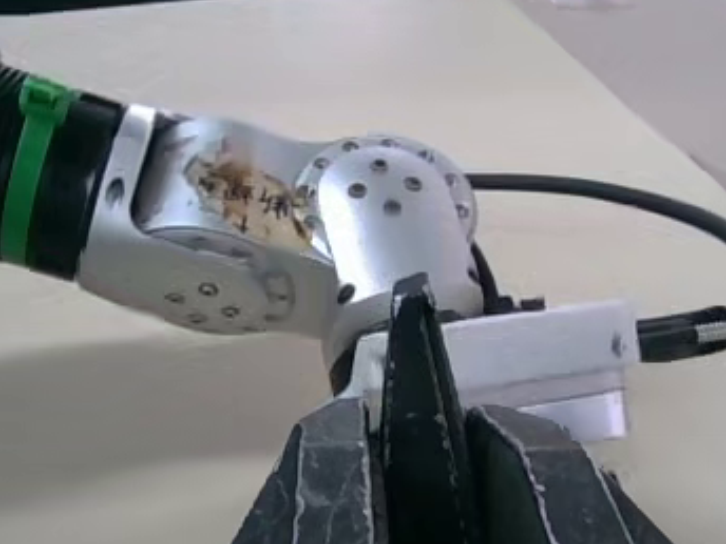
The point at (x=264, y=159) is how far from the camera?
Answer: 256 mm
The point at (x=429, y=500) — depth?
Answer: 82 mm
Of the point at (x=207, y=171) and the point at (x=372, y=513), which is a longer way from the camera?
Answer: The point at (x=207, y=171)
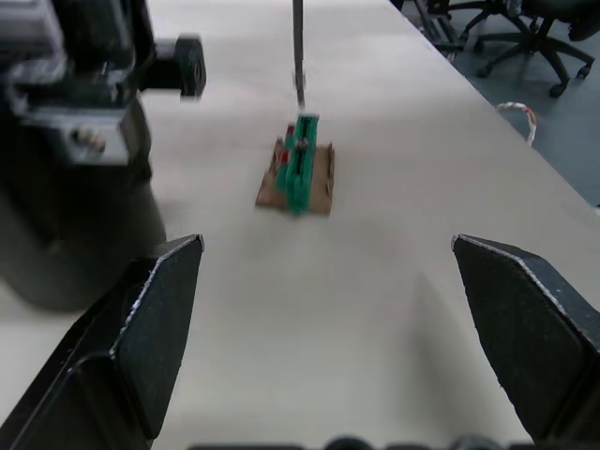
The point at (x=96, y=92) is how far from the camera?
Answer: 67 mm
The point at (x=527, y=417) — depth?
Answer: 69 mm
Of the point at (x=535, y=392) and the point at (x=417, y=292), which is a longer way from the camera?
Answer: The point at (x=417, y=292)
